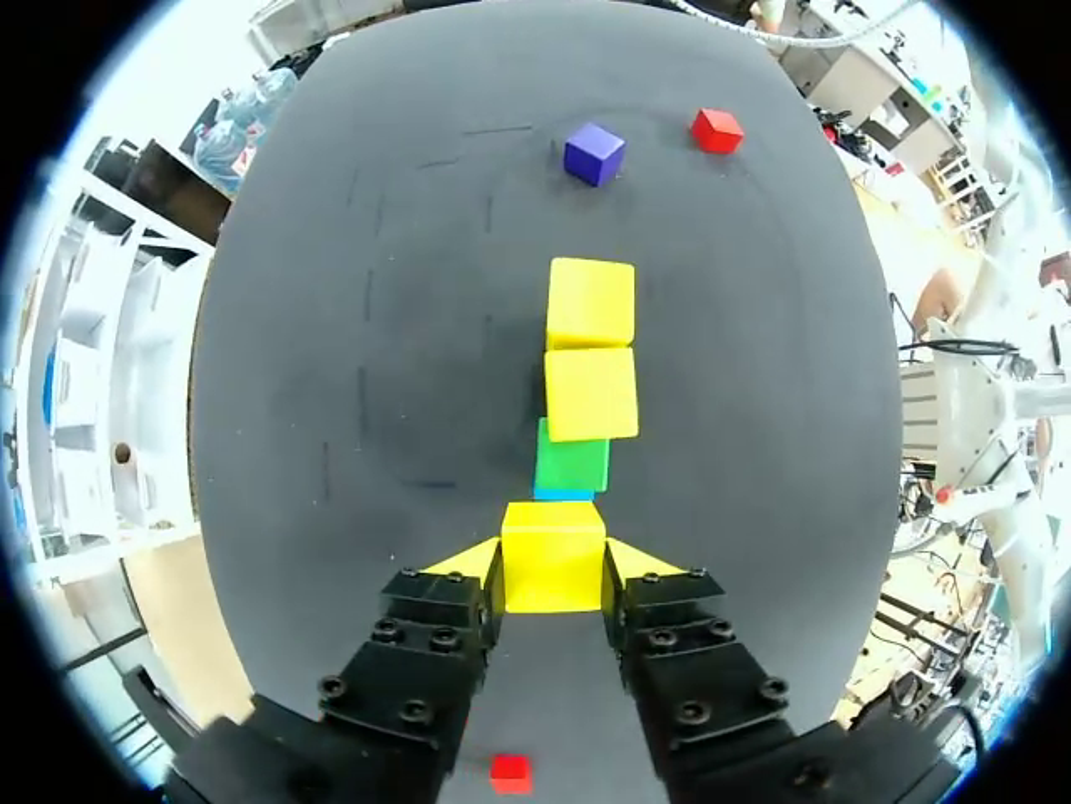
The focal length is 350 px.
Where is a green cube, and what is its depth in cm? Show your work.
Pixel: (566, 464)
Edges: (538, 453), (608, 458)
Size in the image = sqrt((608 - 538)^2 + (458 - 453)^2) = 70 px
Real size ≈ 3.0 cm
Distance = focal length * real size / size in the image = 350 * 3.0 / 70 = 15.0 cm
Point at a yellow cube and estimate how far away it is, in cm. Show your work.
Pixel: (593, 292)
Edges: (549, 304), (633, 304)
Size in the image = 633 - 549 = 84 px
Real size ≈ 3.0 cm
Distance = focal length * real size / size in the image = 350 * 3.0 / 84 = 12.5 cm
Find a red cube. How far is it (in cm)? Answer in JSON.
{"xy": [715, 129], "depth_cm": 18.8}
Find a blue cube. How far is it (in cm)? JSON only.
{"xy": [593, 149], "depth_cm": 18.4}
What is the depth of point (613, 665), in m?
0.197
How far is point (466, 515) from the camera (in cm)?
20.1
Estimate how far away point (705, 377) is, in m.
0.208
